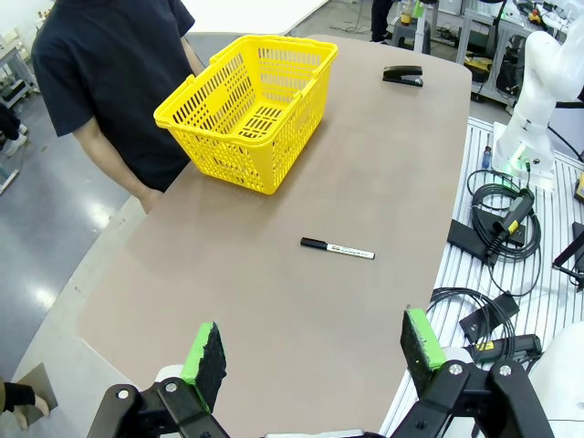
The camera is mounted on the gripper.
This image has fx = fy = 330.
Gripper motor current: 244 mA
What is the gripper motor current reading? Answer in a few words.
244 mA

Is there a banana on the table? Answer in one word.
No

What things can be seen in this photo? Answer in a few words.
Basket, marker, stapler, table, person, cables, gripper

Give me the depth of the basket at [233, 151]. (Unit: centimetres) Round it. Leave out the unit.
56

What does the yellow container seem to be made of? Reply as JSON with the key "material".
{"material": "plastic"}

